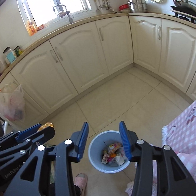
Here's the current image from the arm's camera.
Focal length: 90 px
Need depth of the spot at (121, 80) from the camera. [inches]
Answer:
43.5
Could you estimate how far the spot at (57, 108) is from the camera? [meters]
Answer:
0.987
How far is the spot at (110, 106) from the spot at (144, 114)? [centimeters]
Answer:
33.7
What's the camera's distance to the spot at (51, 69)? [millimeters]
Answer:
712
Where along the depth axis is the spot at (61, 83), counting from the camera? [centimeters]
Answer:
85.1
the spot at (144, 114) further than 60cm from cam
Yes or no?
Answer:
Yes.
